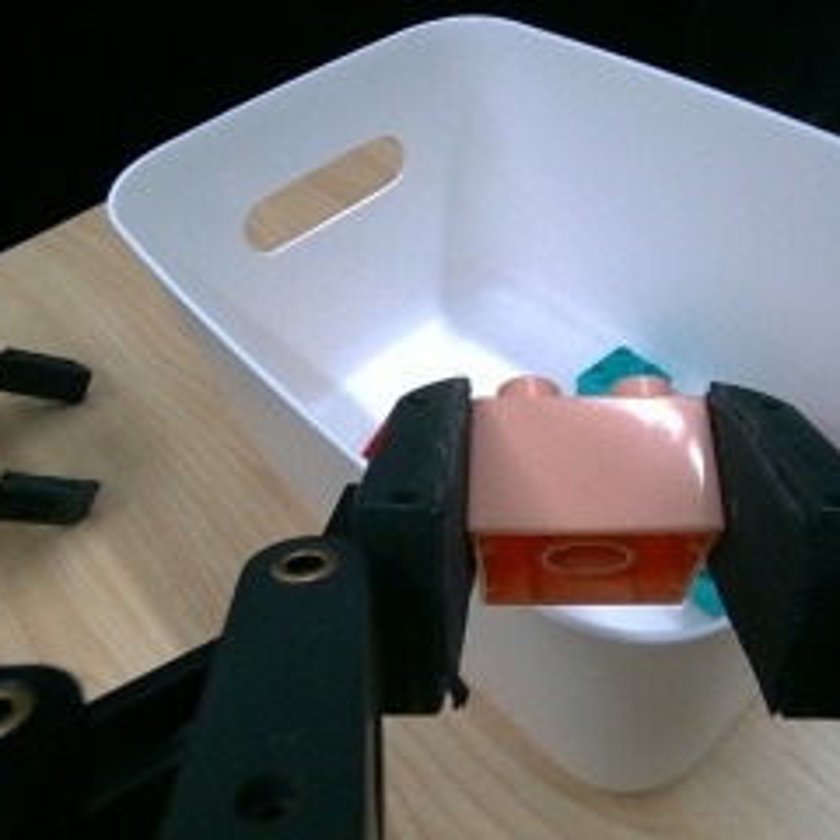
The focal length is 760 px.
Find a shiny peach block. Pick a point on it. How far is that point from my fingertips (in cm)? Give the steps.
Where the fingertips would meet: pixel (586, 464), depth ≈ 11.2 cm
Shiny peach block: pixel (593, 481), depth ≈ 9.8 cm
Ahead = object depth - fingertip depth = 9.8 - 11.2 = -1.4 cm
Right of the fingertips ≈ 0.0 cm
Down from the fingertips ≈ 0.1 cm
Straight-line distance = √(ahead² + right² + down²) = √((-1.4)² + 0.0² + 0.1²) = 1.4 cm
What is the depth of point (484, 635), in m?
0.201
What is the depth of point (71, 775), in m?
0.055
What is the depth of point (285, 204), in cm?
50.2
